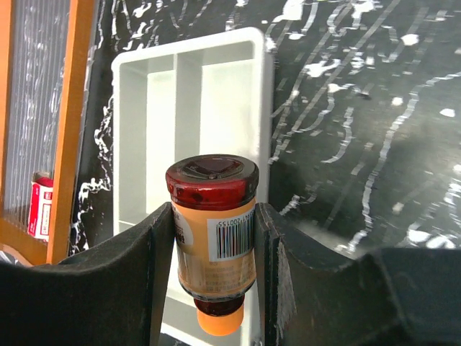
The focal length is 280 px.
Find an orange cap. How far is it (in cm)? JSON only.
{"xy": [218, 326], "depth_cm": 15.5}
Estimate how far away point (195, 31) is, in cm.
24.3
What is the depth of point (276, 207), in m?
0.22
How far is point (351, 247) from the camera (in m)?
0.19
